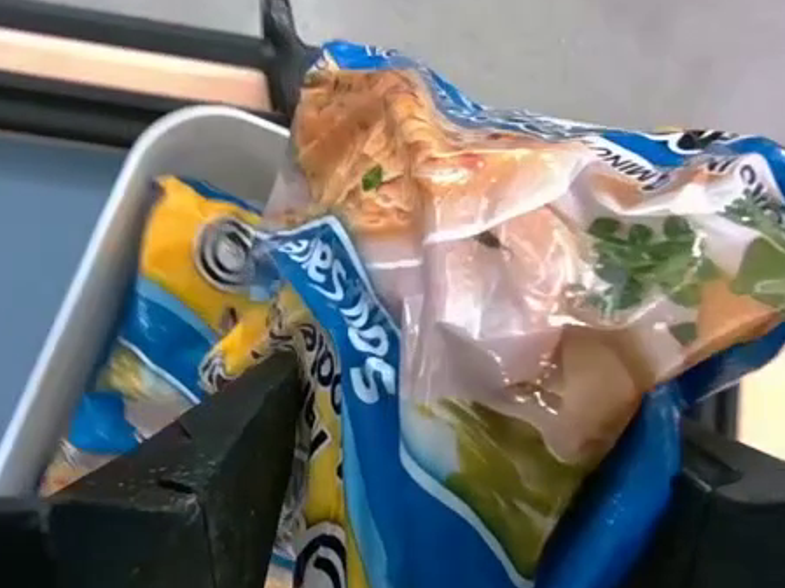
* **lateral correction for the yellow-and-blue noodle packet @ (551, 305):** right
